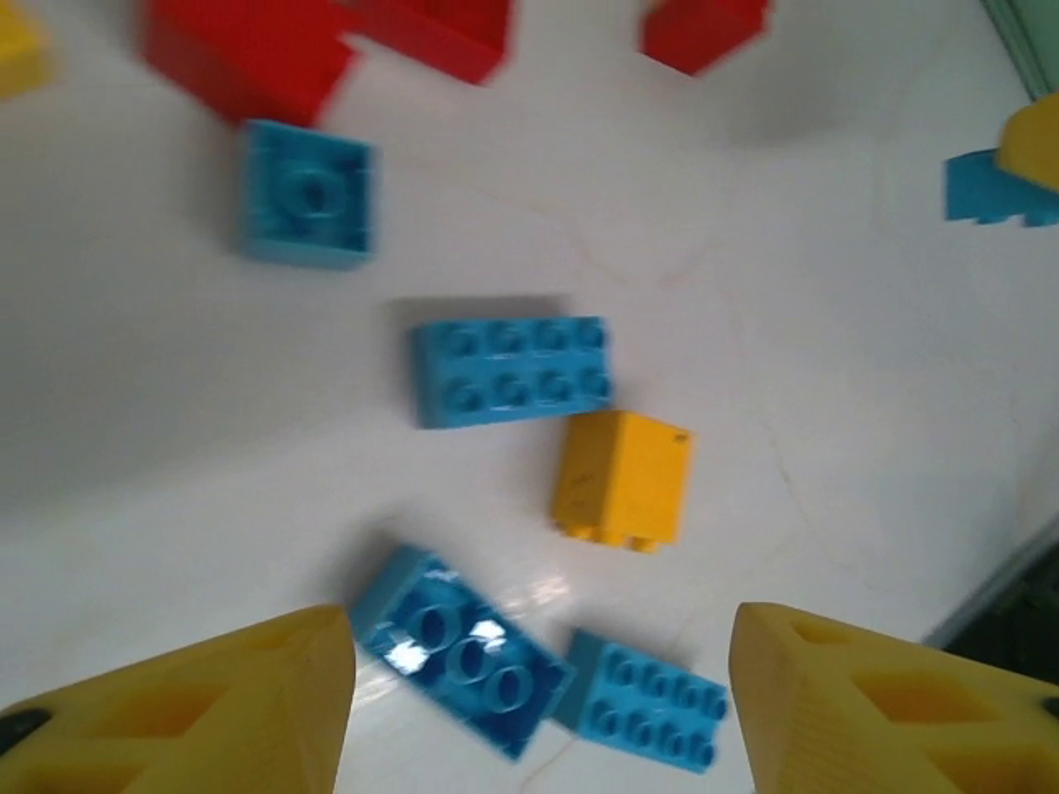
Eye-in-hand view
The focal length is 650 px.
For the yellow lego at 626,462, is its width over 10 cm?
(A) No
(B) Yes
(A)
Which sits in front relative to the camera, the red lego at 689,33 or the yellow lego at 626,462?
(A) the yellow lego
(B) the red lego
(A)
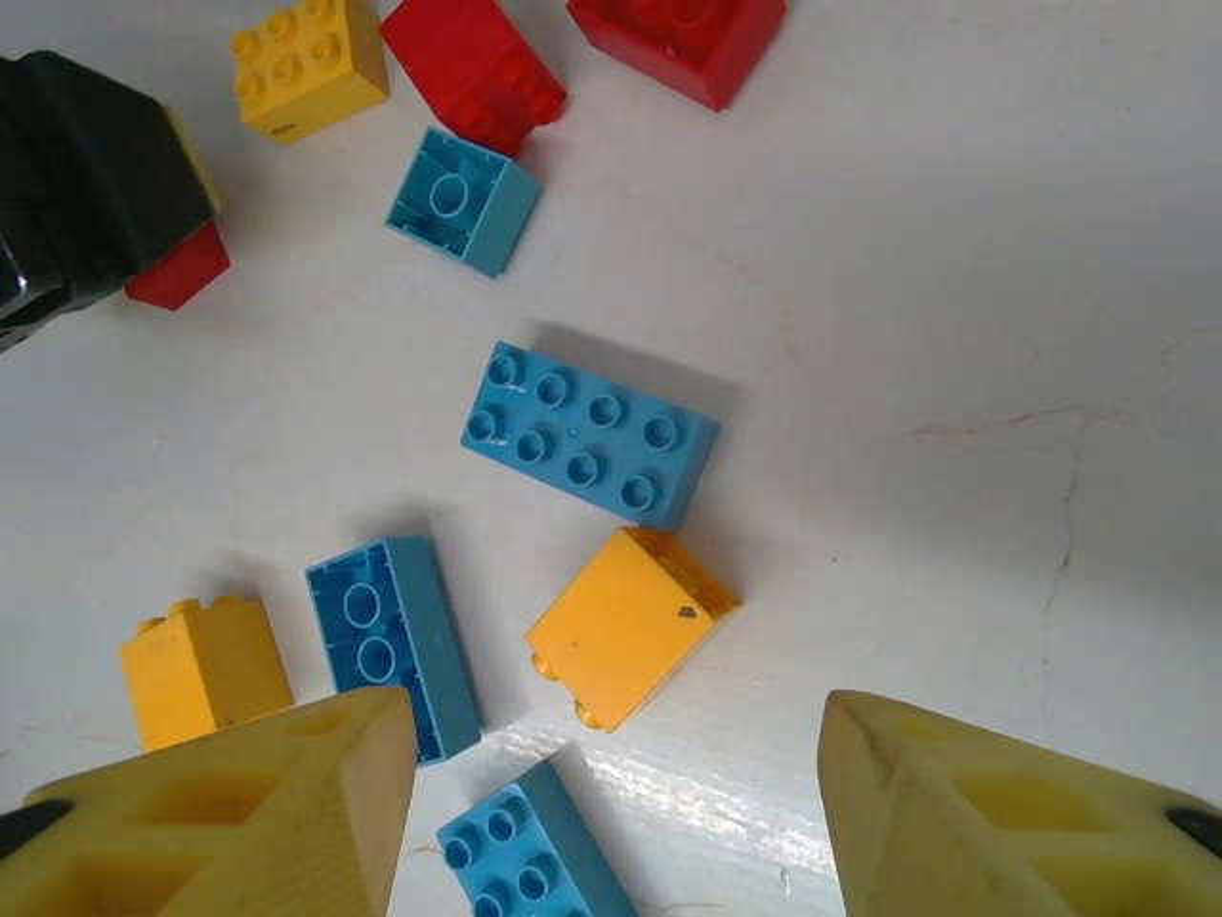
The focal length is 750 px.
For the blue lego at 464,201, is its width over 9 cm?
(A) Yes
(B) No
(B)
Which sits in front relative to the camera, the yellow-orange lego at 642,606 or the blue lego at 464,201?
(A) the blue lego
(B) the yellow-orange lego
(B)
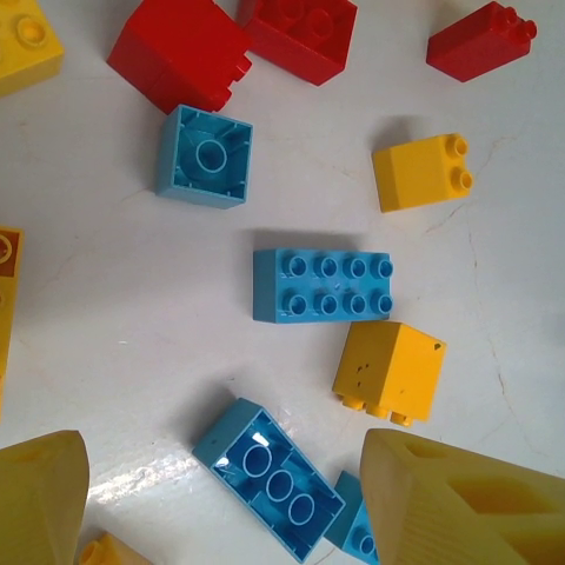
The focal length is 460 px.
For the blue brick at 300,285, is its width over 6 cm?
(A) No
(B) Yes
(A)
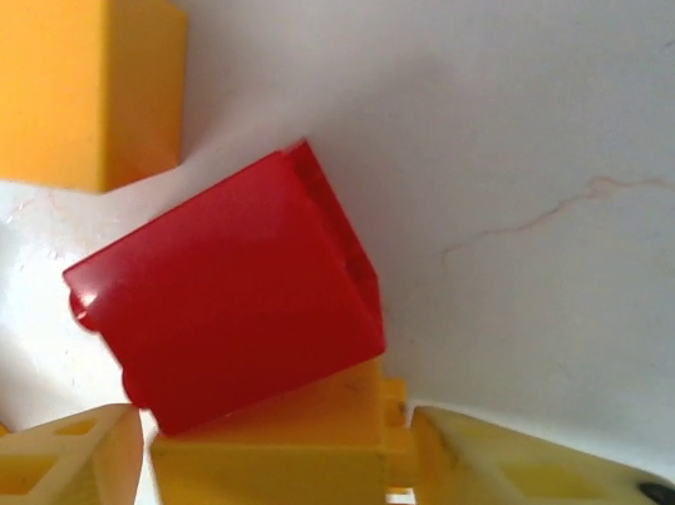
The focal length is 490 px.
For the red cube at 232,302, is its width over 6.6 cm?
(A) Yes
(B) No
(B)
